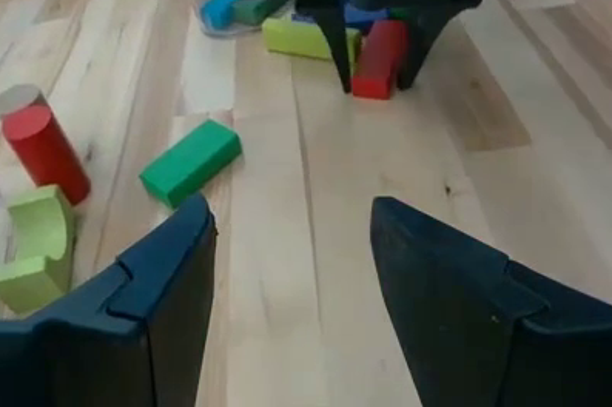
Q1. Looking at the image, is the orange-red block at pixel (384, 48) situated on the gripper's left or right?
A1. right

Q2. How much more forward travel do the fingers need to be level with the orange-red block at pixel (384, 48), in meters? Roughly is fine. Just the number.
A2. 0.25

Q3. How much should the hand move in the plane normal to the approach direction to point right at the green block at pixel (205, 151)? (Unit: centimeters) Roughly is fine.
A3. 4 to the left, 6 down

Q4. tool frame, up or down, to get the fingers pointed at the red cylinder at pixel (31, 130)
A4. down

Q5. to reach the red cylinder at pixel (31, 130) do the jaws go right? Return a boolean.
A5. false

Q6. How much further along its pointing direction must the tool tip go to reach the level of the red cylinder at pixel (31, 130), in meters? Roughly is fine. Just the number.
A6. 0.17

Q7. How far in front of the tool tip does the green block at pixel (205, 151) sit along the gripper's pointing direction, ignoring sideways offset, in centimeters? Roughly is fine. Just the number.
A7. 19

